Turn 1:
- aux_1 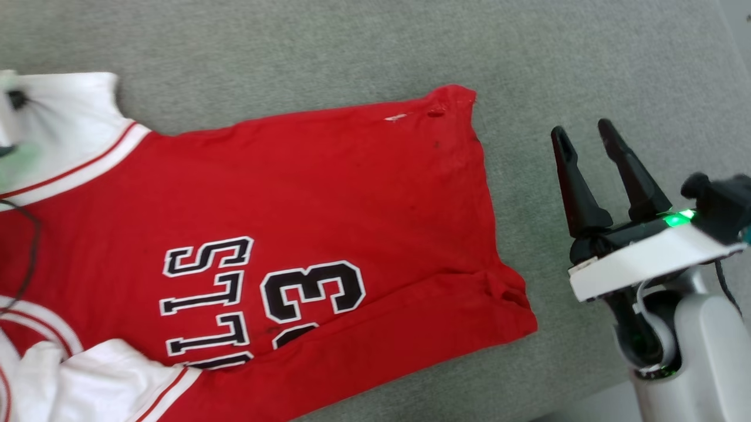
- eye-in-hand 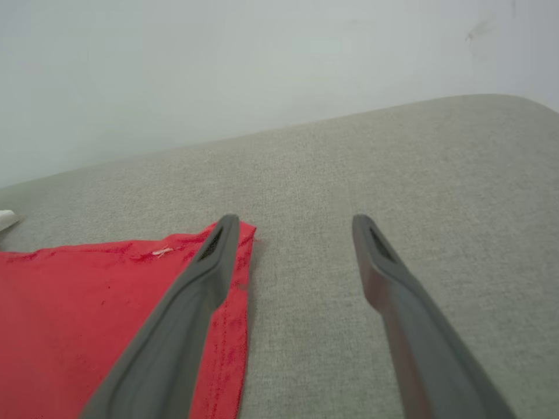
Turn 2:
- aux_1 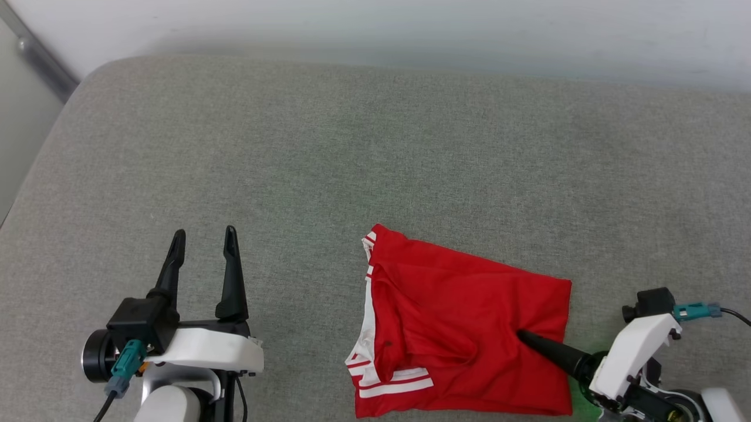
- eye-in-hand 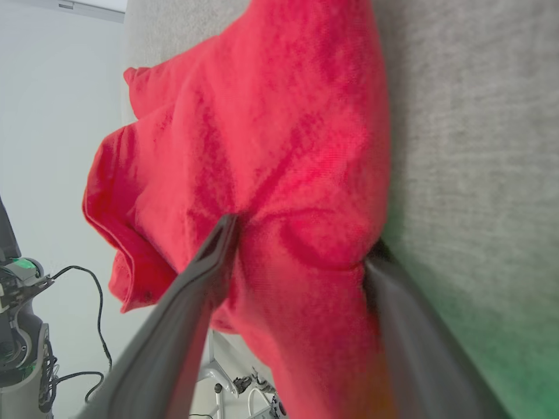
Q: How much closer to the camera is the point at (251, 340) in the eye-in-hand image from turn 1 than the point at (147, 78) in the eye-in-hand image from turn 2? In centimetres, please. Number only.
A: 3.4
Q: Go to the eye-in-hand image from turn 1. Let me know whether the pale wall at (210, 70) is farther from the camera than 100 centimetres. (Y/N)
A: N
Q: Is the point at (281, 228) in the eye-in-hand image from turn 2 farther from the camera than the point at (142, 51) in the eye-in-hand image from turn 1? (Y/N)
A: N
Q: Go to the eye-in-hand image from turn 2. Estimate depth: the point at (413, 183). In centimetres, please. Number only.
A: 7.5
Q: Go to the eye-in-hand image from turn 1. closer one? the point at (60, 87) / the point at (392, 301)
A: point at (392, 301)
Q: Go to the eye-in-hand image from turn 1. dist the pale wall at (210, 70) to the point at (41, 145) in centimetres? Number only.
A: 40.2
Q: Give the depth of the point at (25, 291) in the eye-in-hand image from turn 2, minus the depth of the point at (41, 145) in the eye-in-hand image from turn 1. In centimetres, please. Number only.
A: -31.6
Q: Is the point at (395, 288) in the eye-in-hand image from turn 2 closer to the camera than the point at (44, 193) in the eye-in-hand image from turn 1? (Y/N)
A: Y
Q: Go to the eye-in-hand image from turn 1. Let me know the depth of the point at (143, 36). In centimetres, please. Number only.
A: 45.2
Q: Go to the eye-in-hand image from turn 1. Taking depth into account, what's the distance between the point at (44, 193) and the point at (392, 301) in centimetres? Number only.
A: 46.0
